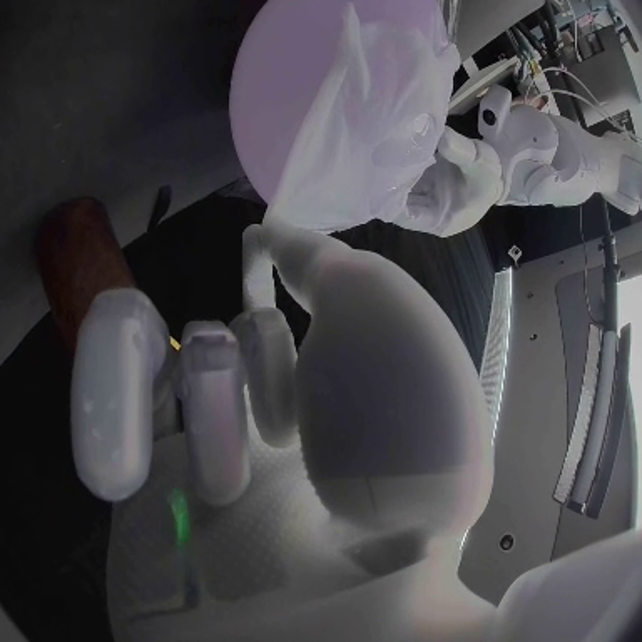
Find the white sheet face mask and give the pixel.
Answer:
[383, 101]

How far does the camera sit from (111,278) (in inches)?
5.00

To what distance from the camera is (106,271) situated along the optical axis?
125 mm

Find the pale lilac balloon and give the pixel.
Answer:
[281,50]

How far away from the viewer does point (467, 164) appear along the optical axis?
196mm

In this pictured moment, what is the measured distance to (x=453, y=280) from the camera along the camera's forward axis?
1.415 m
